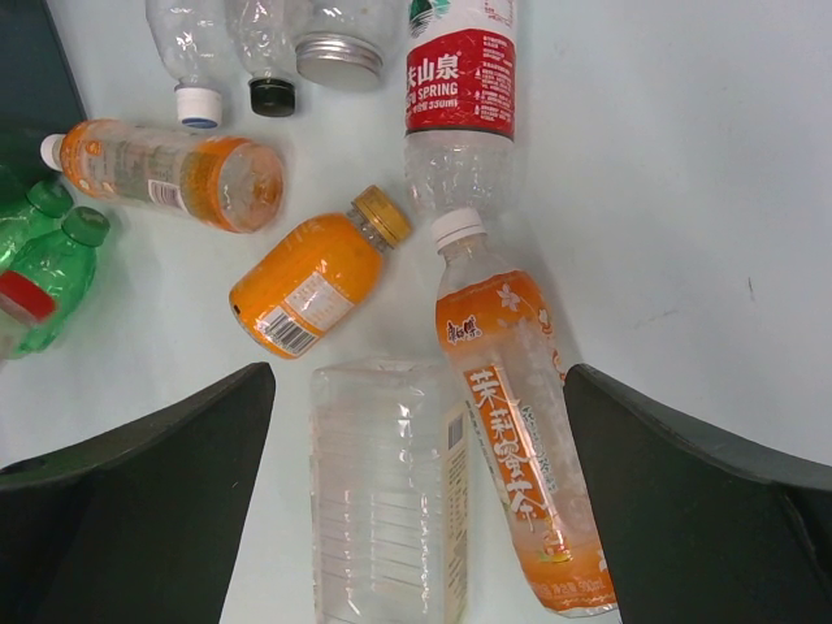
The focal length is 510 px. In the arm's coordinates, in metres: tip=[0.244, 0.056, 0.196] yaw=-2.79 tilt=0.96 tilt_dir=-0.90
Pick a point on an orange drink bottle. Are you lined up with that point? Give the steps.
Orange drink bottle: pixel (495, 332)
Going straight down, the gripper lands at: (517, 348)
Error right in the picture: about -0.011 m
Error up in the picture: about 0.008 m
Picture right, in the arm's axes = (cos(yaw), sin(yaw)) = (cos(-2.79), sin(-2.79)) = (-0.939, -0.344)
Picture up, in the arm's axes = (-sin(yaw), cos(yaw)) = (0.344, -0.939)
Move = error right * picture right + error up * picture up = -0.011 * (-0.939, -0.344) + 0.008 * (0.344, -0.939) = (0.013, -0.004) m
Target = tip + move = (0.244, 0.056) + (0.013, -0.004) = (0.257, 0.052) m
Distance to move = sqrt(0.013^2 + (-0.004)^2) = 0.014 m
Lined up (within 0.02 m)? 0.014 < 0.02, so yes
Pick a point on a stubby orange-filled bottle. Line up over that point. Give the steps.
Stubby orange-filled bottle: pixel (325, 267)
Going straight down, the gripper lands at: (517, 348)
Error right in the picture: about -0.113 m
Error up in the picture: about 0.046 m
Picture right, in the arm's axes = (cos(yaw), sin(yaw)) = (cos(-2.79), sin(-2.79)) = (-0.939, -0.344)
Picture up, in the arm's axes = (-sin(yaw), cos(yaw)) = (0.344, -0.939)
Move = error right * picture right + error up * picture up = -0.113 * (-0.939, -0.344) + 0.046 * (0.344, -0.939) = (0.122, -0.004) m
Target = tip + move = (0.244, 0.056) + (0.122, -0.004) = (0.366, 0.052) m
Distance to move = sqrt(0.122^2 + (-0.004)^2) = 0.122 m
Lined up already (within 0.02 m)? 0.122 >= 0.02, so no
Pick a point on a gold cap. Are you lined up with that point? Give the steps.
Gold cap: pixel (377, 207)
Going straight down, the gripper lands at: (517, 348)
Error right in the picture: about -0.089 m
Error up in the picture: about 0.083 m
Picture right, in the arm's axes = (cos(yaw), sin(yaw)) = (cos(-2.79), sin(-2.79)) = (-0.939, -0.344)
Picture up, in the arm's axes = (-sin(yaw), cos(yaw)) = (0.344, -0.939)
Move = error right * picture right + error up * picture up = -0.089 * (-0.939, -0.344) + 0.083 * (0.344, -0.939) = (0.112, -0.047) m
Target = tip + move = (0.244, 0.056) + (0.112, -0.047) = (0.356, 0.009) m
Distance to move = sqrt(0.112^2 + (-0.047)^2) = 0.121 m
Lined up (within 0.02 m)? 0.121 >= 0.02, so no
